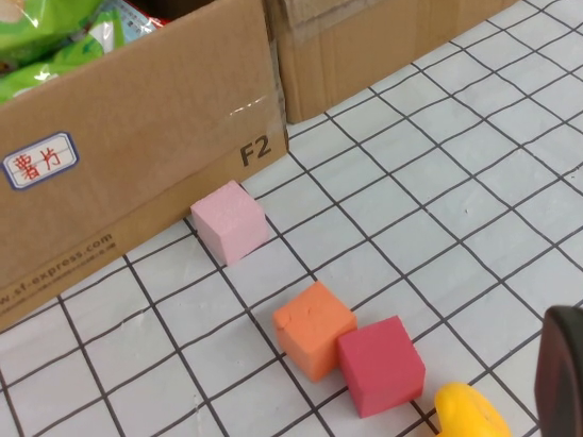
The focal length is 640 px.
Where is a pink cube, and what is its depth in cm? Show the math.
Pixel: (230, 221)
Opposite edges: (212, 193), (250, 252)
Apparent size = sqrt((250 - 212)^2 + (252 - 193)^2) = 70 px
Actual size: about 4.9 cm
Depth = focal length * actual size / apparent size = 640 * 4.9 / 70 = 44.8 cm
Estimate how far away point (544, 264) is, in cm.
42.3
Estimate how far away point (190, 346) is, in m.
0.41
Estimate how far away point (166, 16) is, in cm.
55.8
